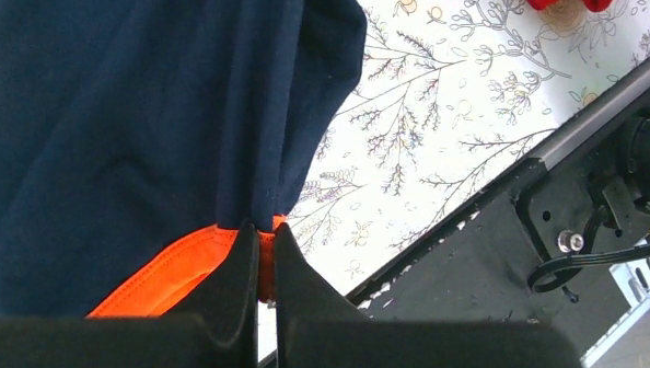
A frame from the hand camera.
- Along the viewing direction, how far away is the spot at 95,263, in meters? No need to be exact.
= 0.19
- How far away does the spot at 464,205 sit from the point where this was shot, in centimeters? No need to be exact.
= 28
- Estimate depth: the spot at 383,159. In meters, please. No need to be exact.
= 0.26
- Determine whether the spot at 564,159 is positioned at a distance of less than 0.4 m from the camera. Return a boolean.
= True
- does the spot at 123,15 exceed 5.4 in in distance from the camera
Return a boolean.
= True
